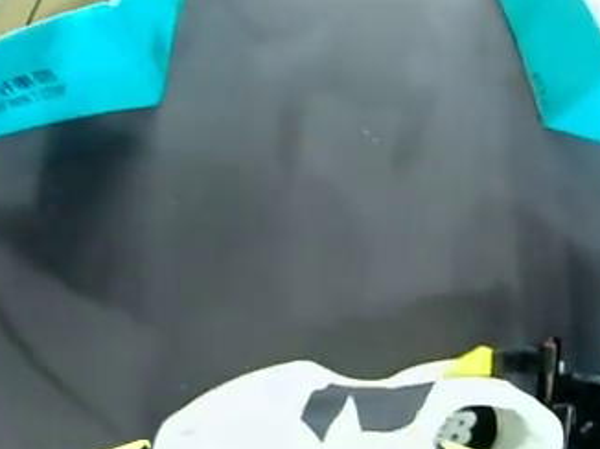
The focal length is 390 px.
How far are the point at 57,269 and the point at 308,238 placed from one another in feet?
0.757

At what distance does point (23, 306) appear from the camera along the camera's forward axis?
297 millimetres

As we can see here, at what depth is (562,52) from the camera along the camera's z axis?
322 mm

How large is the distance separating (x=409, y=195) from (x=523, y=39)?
0.283m

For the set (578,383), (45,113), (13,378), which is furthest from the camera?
(45,113)

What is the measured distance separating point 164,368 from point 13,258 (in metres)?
0.194

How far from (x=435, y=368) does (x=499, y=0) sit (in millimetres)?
487

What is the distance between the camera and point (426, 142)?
0.358 metres

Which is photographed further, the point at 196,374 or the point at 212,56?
the point at 212,56

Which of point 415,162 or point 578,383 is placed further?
point 415,162

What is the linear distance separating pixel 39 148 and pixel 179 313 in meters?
0.236

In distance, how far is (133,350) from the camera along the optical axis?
29.5 cm

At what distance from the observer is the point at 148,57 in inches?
11.76

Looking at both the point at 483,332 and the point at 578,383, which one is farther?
the point at 483,332

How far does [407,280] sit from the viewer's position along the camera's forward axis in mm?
324

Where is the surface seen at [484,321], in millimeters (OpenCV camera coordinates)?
(170, 82, 319)

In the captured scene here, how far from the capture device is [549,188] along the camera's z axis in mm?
359

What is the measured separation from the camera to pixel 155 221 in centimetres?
32.3

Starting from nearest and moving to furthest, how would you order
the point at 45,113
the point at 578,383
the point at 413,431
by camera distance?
the point at 413,431 < the point at 578,383 < the point at 45,113

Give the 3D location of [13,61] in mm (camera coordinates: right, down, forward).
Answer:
(-230, -150, 238)

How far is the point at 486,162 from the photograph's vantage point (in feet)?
1.177

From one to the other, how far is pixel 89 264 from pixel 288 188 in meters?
0.189

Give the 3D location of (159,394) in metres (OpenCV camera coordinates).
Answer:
(-0.119, 0.138, 0.287)
